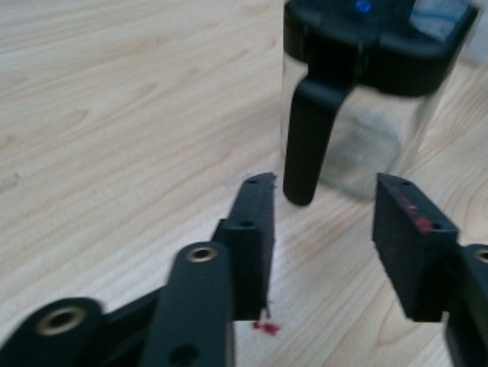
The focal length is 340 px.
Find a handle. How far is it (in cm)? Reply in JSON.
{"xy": [322, 91], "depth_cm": 12.6}
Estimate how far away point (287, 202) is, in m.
0.180
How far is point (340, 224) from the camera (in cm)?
17.3
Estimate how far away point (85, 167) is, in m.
0.188
